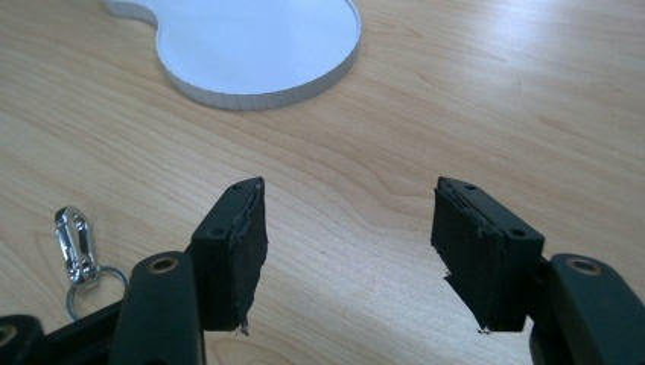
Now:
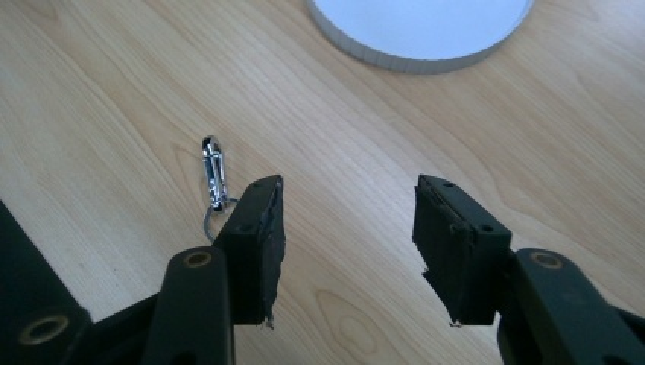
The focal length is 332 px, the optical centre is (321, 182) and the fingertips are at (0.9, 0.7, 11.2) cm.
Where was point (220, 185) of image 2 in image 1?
[83, 254]
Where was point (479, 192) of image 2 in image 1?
[365, 189]
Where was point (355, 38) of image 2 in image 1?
[211, 90]
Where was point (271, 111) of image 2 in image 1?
[142, 173]
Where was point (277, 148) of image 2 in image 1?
[151, 204]
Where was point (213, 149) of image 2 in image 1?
[73, 219]
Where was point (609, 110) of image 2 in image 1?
[454, 93]
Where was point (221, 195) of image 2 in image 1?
[86, 266]
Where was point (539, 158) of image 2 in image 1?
[410, 145]
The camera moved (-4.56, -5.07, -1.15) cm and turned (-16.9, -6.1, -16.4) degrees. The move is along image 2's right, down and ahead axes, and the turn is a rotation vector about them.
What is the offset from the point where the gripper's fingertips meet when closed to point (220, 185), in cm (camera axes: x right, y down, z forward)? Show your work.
Same point in image 1: (83, 254)
Lens distortion: small
Without the rotation = (83, 254) rotated by (16.9, 6.1, 16.4) degrees = (135, 94)
Disparity in y = 94 − 185 = -91 px
Pixels from centre = 94 − 182 = -88 px
Depth = (focal length × move down − pixels from centre × move ahead) ÷ disparity = (332 × (-5.07) − (-88) × (-1.15)) ÷ (-91) = (-1683.24 − 101.2) ÷ (-91) = -1784.44 ÷ (-91) = 19.6 cm
Right of the camera = (x − centre x) × depth ÷ focal length = (220 − 321) × 19.6 ÷ 332 = -6.0 cm
Down from the camera = (y − centre y) × depth ÷ focal length = (185 − 182) × 19.6 ÷ 332 = 0.2 cm
From the fingertips = (right, down, depth) − fingertips = (-6.0, 0.2, 19.6) − (0.9, 0.7, 11.2) = (-6.9, -0.5, 8.4) cm
If I closed now, would that point be between the fingertips? no
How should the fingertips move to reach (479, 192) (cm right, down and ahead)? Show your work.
Same point in image 1: (365, 189)
Lens distortion: small
Without the rotation = (365, 189) rotated by (16.9, 6.1, 16.4) degrees = (414, 108)
Disparity in y = 108 − 192 = -84 px
Pixels from centre = 108 − 182 = -74 px
Depth = (focal length × move down − pixels from centre × move ahead) ÷ disparity = (332 × (-5.07) − (-74) × (-1.15)) ÷ (-84) = (-1683.24 − 85.1) ÷ (-84) = -1768.34 ÷ (-84) = 21.1 cm
Right of the camera = (x − centre x) × depth ÷ focal length = (479 − 321) × 21.1 ÷ 332 = 10.0 cm
Down from the camera = (y − centre y) × depth ÷ focal length = (192 − 182) × 21.1 ÷ 332 = 0.6 cm
From the fingertips = (right, down, depth) − fingertips = (10.0, 0.6, 21.1) − (0.9, 0.7, 11.2) = (9.1, -0.1, 9.9) cm
If I closed now, would that point be between the fingertips? no
